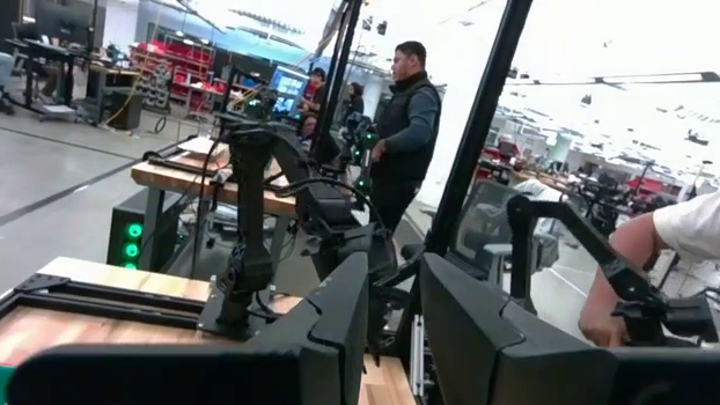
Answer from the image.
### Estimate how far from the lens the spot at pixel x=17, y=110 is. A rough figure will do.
approx. 5.1m

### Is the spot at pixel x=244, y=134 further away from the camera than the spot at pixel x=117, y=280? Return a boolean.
false

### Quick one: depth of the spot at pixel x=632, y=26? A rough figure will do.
approx. 3.6m

